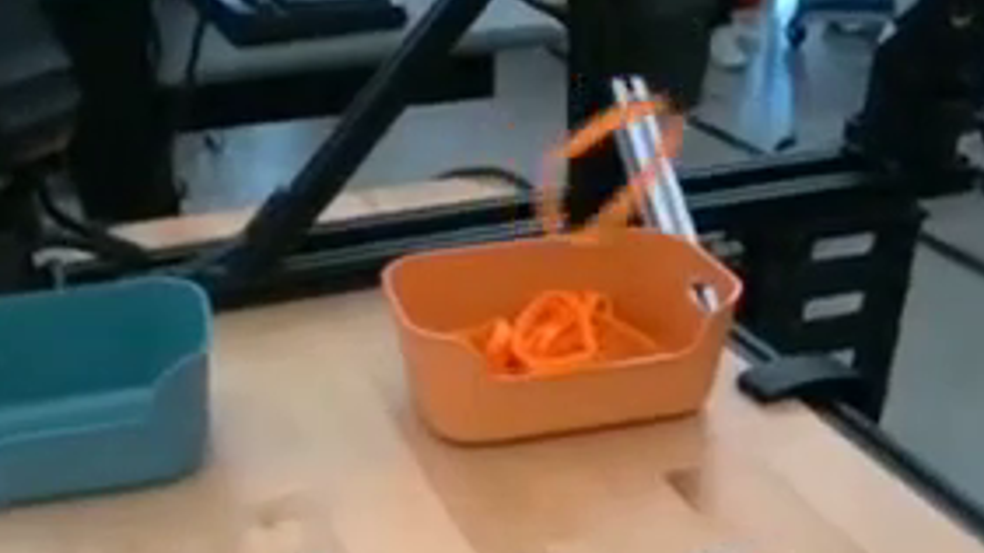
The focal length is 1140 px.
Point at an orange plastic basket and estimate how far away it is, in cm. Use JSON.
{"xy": [453, 285], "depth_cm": 56.6}
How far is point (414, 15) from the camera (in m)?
1.004
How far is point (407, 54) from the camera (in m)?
0.622
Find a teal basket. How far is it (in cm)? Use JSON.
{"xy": [26, 400], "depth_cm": 55.2}
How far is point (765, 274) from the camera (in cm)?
75.0
